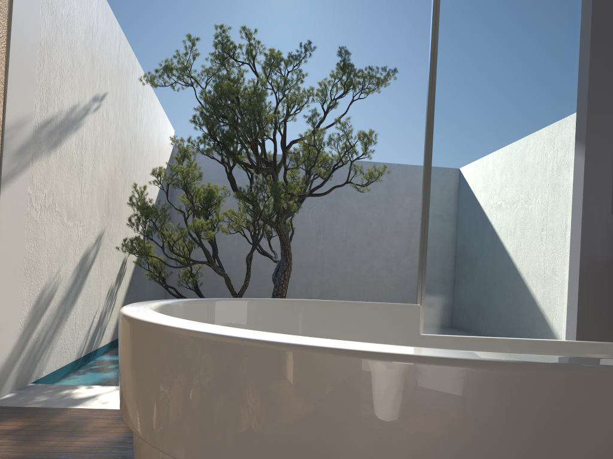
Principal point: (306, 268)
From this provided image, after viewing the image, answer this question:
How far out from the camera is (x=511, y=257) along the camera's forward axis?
3.08m

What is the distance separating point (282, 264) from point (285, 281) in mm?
205

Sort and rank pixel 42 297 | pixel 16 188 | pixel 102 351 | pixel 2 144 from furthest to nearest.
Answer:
pixel 102 351, pixel 42 297, pixel 16 188, pixel 2 144

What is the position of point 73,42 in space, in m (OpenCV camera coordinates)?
(-1.64, -1.59, 3.73)

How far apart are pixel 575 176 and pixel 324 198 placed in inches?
235

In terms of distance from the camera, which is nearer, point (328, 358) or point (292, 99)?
point (328, 358)

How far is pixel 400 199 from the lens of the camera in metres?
9.03

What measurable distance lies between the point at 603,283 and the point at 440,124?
1.29 metres

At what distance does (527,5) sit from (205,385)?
11.1 feet

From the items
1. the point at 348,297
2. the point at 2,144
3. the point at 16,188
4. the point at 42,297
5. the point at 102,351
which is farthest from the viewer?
the point at 348,297

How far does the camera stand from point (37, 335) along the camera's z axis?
133 inches

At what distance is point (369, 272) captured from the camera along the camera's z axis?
29.4 feet

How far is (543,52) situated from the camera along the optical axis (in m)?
3.11

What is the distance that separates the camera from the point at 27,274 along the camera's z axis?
10.4 ft

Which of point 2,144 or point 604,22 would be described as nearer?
point 2,144

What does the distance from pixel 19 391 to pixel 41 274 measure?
2.45ft

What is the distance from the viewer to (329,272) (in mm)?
8889

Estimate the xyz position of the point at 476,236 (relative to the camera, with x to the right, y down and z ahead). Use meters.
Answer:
(0.98, -0.18, 3.05)

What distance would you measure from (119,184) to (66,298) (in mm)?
1717

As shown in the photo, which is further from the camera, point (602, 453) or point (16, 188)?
point (16, 188)

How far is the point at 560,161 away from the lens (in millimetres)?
3116

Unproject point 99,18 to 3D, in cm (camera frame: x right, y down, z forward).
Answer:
(-168, -203, 431)

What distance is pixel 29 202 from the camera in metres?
3.14
